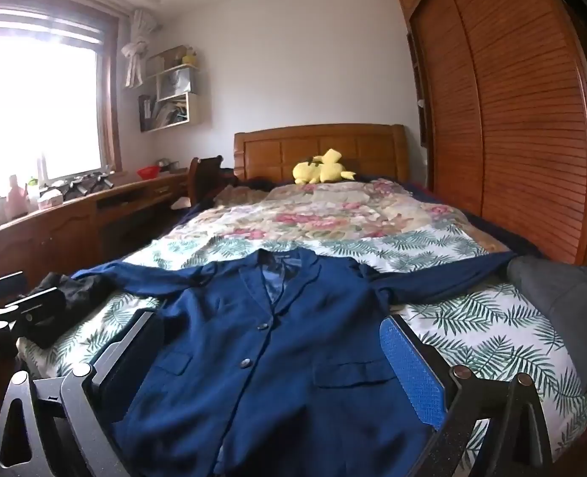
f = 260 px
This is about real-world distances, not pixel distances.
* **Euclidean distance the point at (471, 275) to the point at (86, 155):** 2.40 meters
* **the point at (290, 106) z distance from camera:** 2.07 meters
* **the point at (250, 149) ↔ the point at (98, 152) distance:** 1.34 meters
